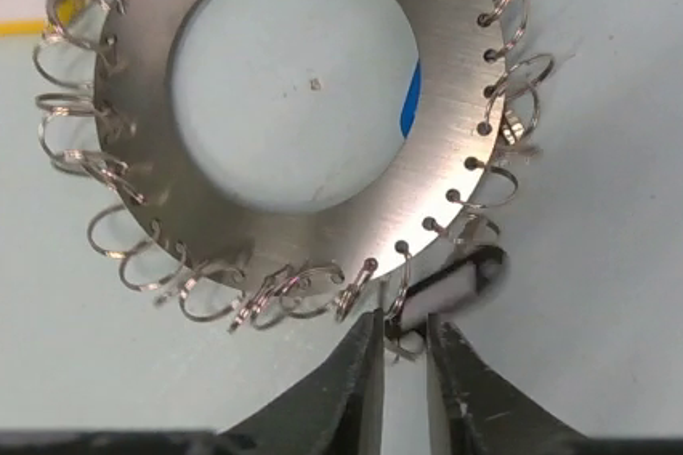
<question>If a pan meant to centre the yellow tag at (2, 2) went the wrong way, which edge of the view would the yellow tag at (2, 2) drift toward, right or left?</question>
<answer>left</answer>
<question>To group a napkin with the yellow tag at (2, 2), which side of the photo, left or right, should it be placed on?</question>
<answer>left</answer>
